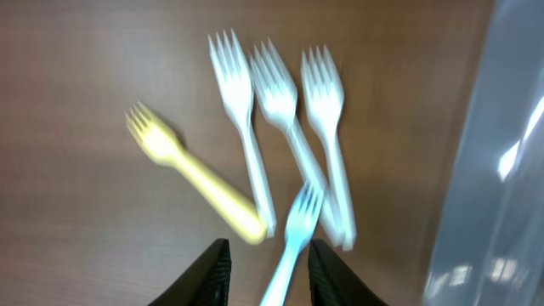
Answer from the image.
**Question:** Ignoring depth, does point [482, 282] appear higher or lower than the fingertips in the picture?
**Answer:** lower

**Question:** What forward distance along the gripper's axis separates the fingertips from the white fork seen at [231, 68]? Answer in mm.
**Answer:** 172

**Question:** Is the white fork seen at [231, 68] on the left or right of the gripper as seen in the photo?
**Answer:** left

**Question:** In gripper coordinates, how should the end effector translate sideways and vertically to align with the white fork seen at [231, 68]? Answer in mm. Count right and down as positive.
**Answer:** -34, -34

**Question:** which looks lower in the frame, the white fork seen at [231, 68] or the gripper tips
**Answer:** the gripper tips

